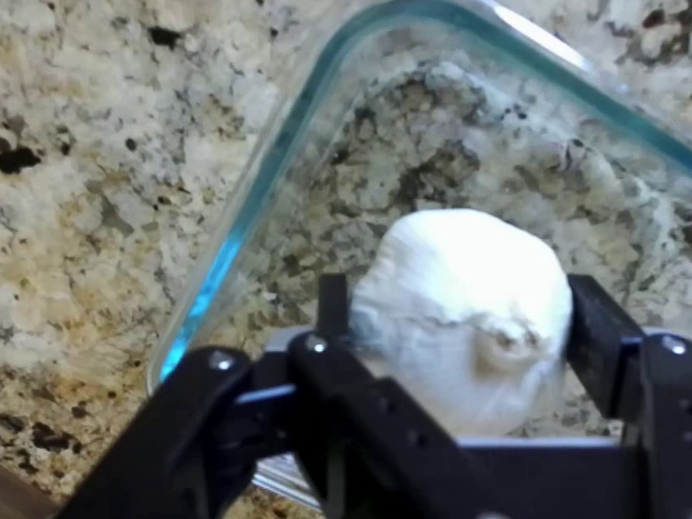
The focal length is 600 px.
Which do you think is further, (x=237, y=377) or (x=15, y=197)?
(x=15, y=197)

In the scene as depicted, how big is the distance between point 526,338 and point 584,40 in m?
0.114

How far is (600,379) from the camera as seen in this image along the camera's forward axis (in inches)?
5.49

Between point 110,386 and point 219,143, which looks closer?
point 219,143

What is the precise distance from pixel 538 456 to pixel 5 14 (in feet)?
0.702

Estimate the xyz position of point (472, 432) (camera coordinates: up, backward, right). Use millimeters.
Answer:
(-41, -143, 30)

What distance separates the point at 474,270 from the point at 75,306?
187mm

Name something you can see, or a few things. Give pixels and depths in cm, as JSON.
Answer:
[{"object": "white garlic bulb", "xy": [467, 292], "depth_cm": 13.4}]

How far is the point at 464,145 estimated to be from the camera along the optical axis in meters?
0.211

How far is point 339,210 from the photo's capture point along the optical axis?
22.4 cm

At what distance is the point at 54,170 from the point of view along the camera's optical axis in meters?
0.227

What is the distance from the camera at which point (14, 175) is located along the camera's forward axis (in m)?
0.229

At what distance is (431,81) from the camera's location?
0.662ft

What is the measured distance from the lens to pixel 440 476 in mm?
78

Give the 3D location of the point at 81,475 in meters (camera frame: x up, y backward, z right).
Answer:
(-0.109, -0.301, -0.133)

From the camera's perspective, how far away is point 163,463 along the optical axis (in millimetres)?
88

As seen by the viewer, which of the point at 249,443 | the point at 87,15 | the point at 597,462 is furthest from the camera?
the point at 87,15

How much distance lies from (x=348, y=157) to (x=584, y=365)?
0.109m
